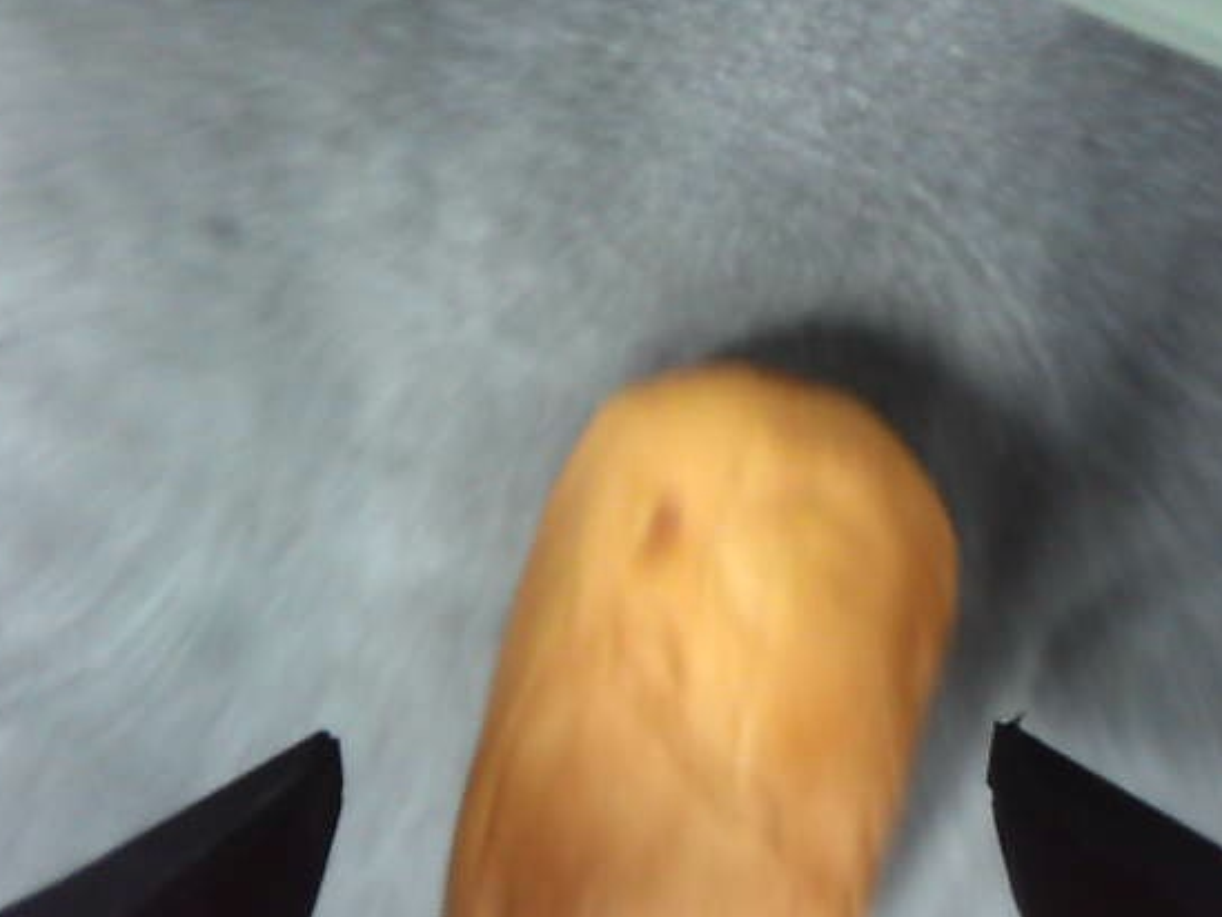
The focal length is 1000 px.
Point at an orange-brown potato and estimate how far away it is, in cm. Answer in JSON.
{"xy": [728, 630], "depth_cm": 9.5}
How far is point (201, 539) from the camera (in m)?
0.157
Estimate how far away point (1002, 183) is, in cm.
12.2
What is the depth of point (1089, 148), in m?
0.120
